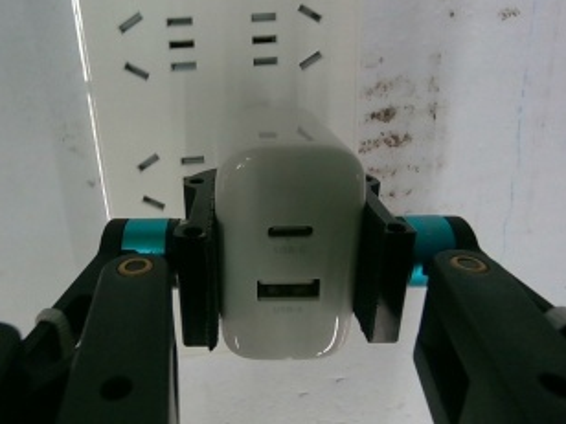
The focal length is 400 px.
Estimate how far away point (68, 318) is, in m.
0.072
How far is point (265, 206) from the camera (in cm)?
8.6
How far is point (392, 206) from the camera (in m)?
0.174
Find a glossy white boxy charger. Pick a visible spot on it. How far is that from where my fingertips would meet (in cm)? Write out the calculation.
Where the fingertips would meet: at (269, 226), depth: about 11.2 cm
Glossy white boxy charger: at (291, 184), depth: about 8.5 cm
Forward = object depth - fingertip depth = 8.5 - 11.2 = -2.7 cm
Right of the fingertips: about 0.2 cm
Down from the fingertips: about -1.1 cm
Straight-line distance = sqrt(forward^2 + right^2 + down^2) = sqrt((-2.7)^2 + 0.2^2 + (-1.1)^2) = 2.9 cm
